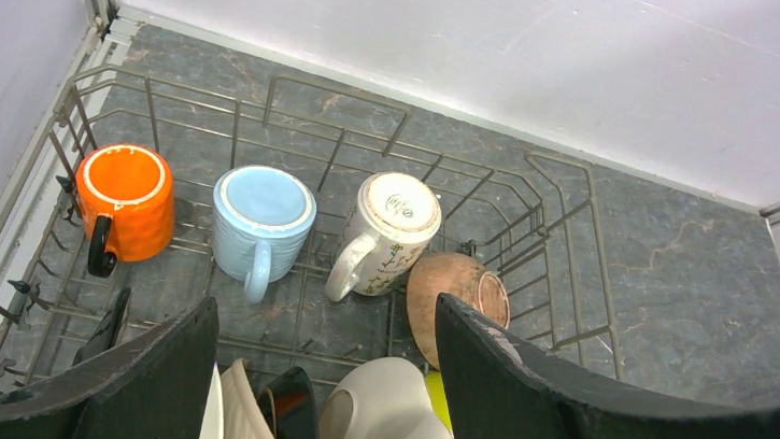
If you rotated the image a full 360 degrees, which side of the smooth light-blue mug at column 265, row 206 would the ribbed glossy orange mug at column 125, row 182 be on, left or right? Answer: left
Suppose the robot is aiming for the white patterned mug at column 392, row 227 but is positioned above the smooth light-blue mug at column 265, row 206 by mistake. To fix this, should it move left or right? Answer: right
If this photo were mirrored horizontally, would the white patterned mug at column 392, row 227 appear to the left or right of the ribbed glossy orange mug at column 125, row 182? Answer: left
